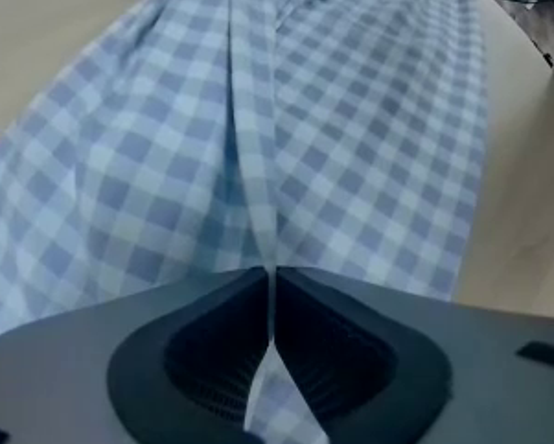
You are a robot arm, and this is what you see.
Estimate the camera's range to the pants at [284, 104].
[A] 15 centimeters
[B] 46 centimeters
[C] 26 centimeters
A
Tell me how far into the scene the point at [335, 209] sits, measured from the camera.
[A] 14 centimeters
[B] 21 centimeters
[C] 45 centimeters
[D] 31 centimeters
A
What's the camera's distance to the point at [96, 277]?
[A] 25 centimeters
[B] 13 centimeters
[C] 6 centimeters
B
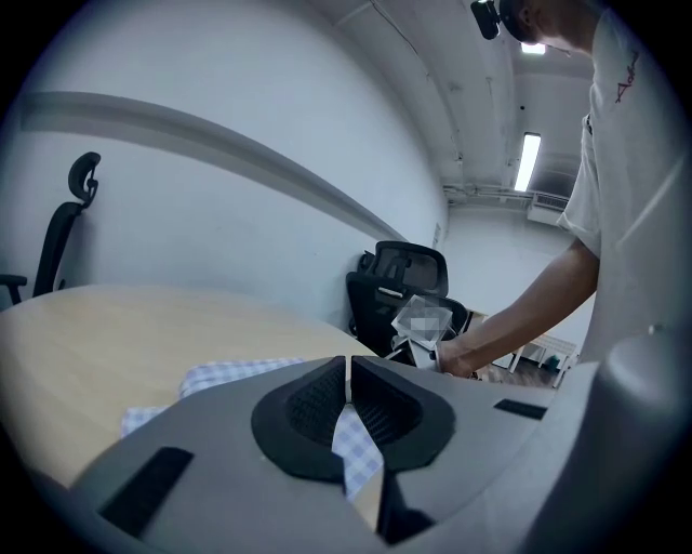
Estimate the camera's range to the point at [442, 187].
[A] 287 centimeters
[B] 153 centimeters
A
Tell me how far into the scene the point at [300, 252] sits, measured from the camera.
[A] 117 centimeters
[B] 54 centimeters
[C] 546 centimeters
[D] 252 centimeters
A
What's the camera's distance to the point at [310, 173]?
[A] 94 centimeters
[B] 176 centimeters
A
